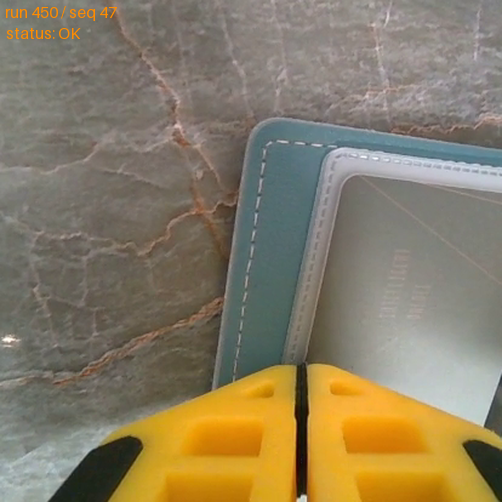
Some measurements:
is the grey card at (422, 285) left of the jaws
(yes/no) no
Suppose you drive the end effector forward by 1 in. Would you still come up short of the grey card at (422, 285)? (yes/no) no
